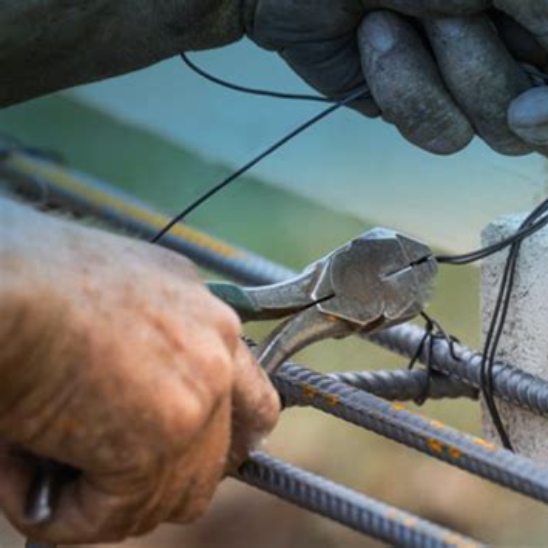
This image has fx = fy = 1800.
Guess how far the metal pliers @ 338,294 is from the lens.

Depth: 75.3 centimetres.

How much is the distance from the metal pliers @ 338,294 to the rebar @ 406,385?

Somewhere around 11.9 centimetres.

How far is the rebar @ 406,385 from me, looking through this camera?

Maybe 85.9 centimetres.

